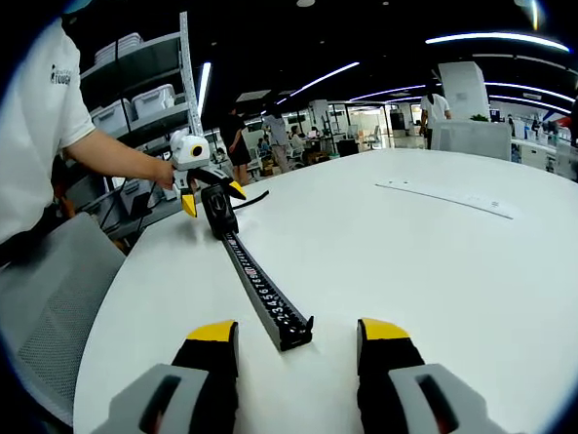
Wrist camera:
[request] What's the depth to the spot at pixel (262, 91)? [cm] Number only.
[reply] 459.6
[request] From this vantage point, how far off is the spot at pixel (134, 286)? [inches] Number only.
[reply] 9.5
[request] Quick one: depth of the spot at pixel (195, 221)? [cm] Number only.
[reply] 46.8
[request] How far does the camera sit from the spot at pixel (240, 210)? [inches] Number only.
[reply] 18.1
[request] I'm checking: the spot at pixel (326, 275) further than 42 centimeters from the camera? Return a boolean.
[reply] false
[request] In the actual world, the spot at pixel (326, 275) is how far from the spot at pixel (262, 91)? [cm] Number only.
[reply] 555.2
